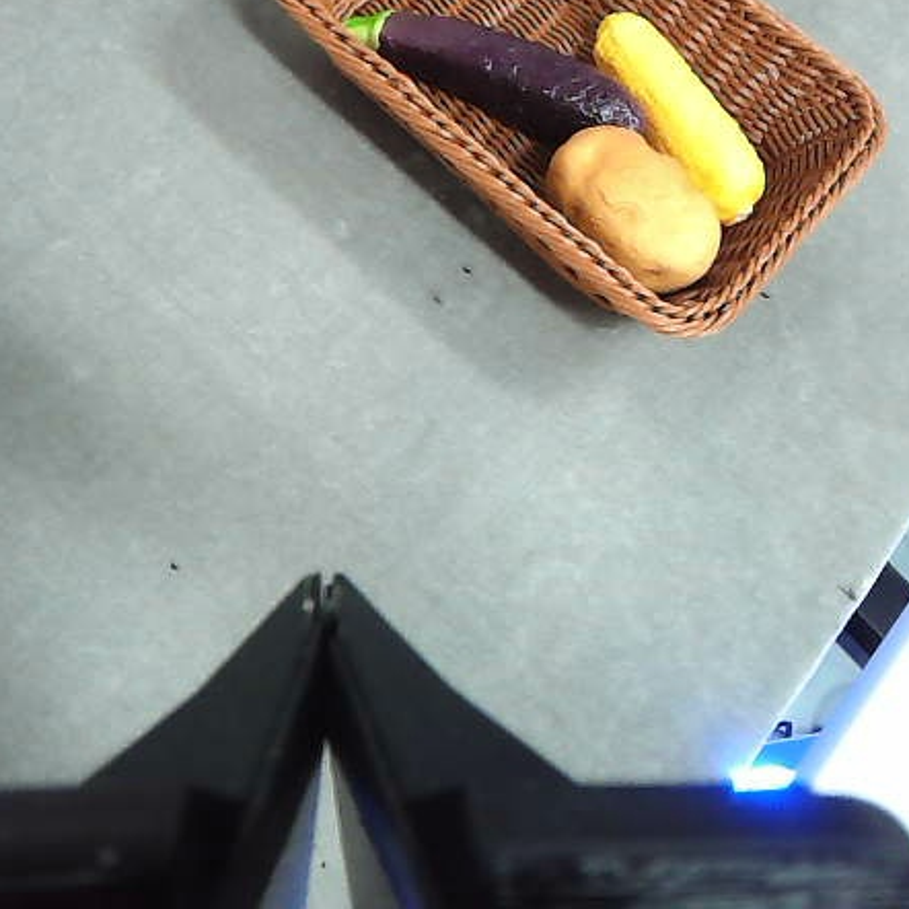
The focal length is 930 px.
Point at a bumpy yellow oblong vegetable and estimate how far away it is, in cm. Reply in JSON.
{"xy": [689, 126], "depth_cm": 47.2}
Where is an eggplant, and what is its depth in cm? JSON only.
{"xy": [535, 87], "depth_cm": 47.9}
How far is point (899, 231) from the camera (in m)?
0.53
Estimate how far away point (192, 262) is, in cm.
48.1
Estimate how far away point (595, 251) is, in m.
0.43
